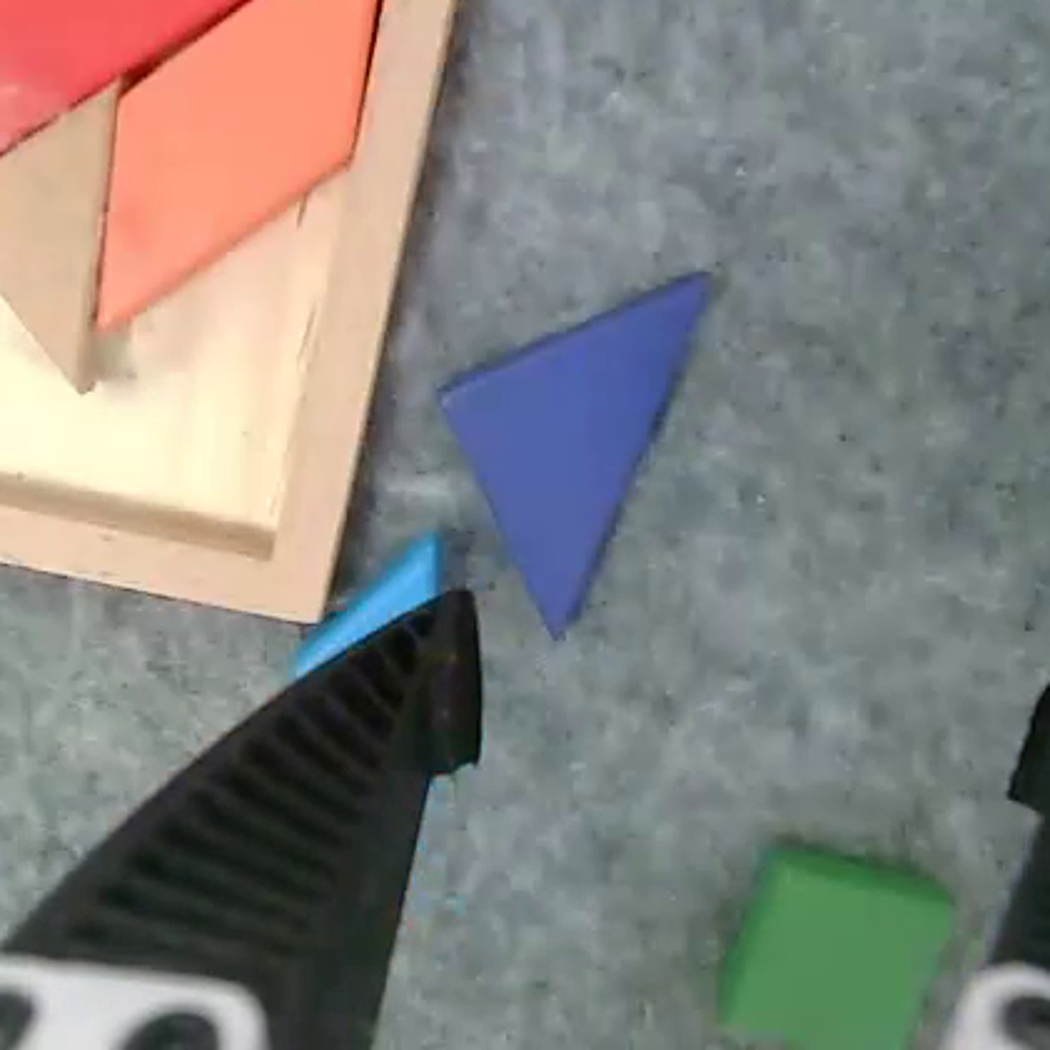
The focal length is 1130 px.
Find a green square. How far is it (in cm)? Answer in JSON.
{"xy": [834, 946], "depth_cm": 20.9}
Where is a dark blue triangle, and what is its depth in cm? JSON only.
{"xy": [572, 432], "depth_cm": 18.7}
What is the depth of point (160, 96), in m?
0.175
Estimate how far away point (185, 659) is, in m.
0.200
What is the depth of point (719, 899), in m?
0.215
